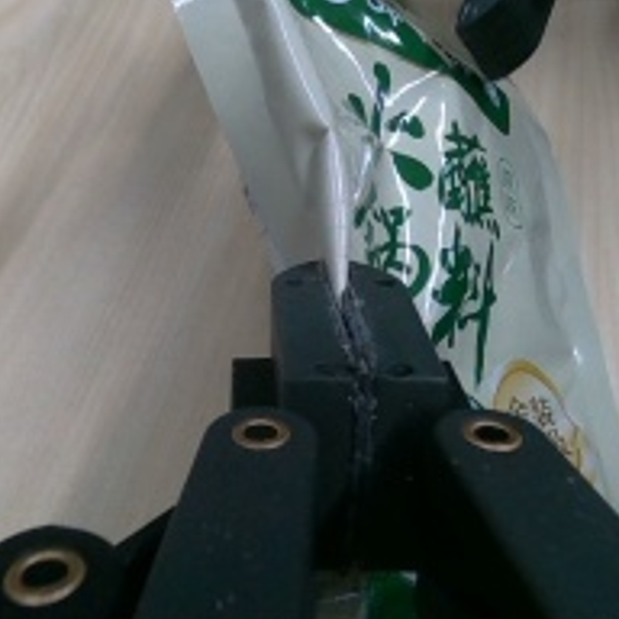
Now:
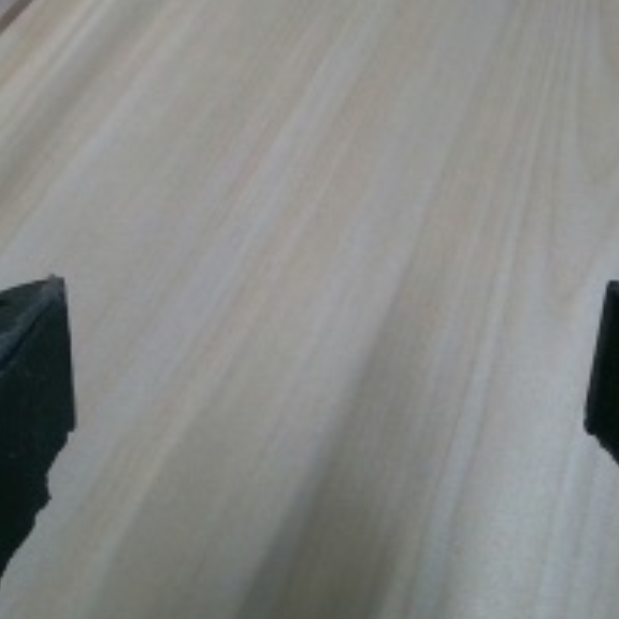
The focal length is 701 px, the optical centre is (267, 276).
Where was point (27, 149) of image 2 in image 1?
out of view
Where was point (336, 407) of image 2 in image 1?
out of view
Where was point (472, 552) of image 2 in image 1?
out of view
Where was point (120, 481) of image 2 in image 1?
out of view
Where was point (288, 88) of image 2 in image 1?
[74, 463]
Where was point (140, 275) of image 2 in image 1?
out of view
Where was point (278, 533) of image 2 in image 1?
out of view
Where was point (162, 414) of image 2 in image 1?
out of view
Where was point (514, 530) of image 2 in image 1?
out of view
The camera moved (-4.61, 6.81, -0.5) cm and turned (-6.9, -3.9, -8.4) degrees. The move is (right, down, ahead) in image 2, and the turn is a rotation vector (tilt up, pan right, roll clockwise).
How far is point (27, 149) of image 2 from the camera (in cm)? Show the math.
Same point in image 1: out of view, so can't triangulate
Estimated depth ≈ 16.5 cm
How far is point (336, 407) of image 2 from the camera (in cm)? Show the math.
Same point in image 1: out of view, so can't triangulate
Estimated depth ≈ 14.5 cm
